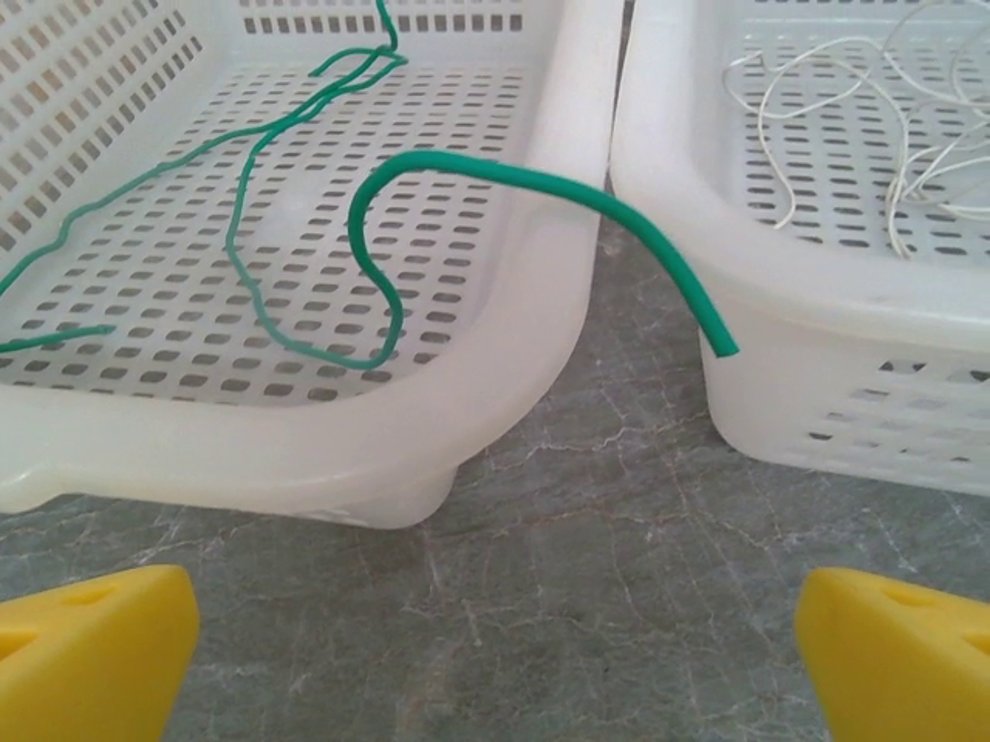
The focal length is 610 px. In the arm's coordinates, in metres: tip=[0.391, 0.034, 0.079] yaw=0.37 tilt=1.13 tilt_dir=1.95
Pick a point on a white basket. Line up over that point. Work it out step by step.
White basket: at (112, 84)
Spot straight below the gripper: (510, 693)
Gap right in the image ≈ -0.186 m
Gap up in the image ≈ 0.260 m
Image right, in the arm's axes = (cos(yaw), sin(yaw)) = (cos(0.37), sin(0.37)) = (0.932, 0.362)
Image up, in the arm's axes = (-sin(yaw), cos(yaw)) = (-0.362, 0.932)
Move = gap right * image right + gap up * image up = -0.186 * (0.932, 0.362) + 0.260 * (-0.362, 0.932) = (-0.267, 0.175) m
Target = tip + move = (0.391, 0.034) + (-0.267, 0.175) = (0.124, 0.209) m
Distance to move = sqrt((-0.267)^2 + 0.175^2) = 0.319 m
Lined up before the move (within 0.02 m)? 0.319 >= 0.02, so no
